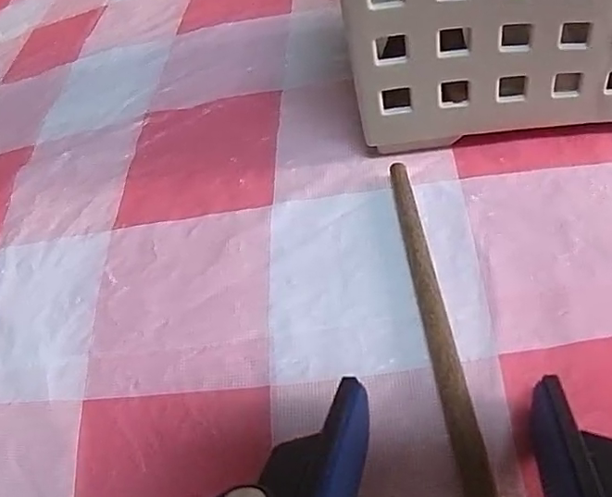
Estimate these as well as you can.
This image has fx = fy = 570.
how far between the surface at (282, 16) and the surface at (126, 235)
Approximately 126 mm
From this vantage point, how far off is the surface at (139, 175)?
Approximately 199 mm
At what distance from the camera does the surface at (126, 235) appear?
Approximately 182 mm
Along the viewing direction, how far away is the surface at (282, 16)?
Approximately 244 mm
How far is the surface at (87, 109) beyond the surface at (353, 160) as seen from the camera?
Approximately 53 mm
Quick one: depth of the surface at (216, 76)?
Approximately 225 mm
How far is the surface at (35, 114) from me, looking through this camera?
Approximately 244 mm
